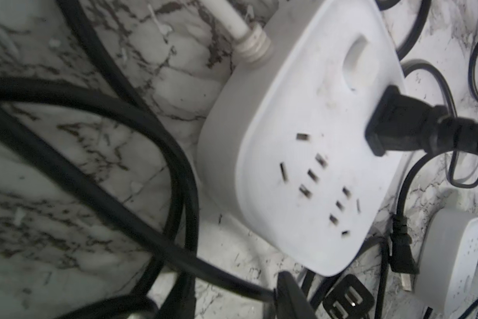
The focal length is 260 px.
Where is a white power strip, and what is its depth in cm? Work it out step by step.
Pixel: (289, 166)
Edges: (255, 232), (379, 11)
Span in pixels = √((379 − 255)² + (232 − 11)²) = 253 px
True span ≈ 9.1 cm
Depth = focal length × true span / span in pixels = 260 × 9.1 / 253 = 9.4 cm
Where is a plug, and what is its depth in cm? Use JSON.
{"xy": [402, 263], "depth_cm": 20.0}
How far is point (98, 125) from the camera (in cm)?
7.8
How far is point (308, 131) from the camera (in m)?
0.089
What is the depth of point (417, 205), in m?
0.242
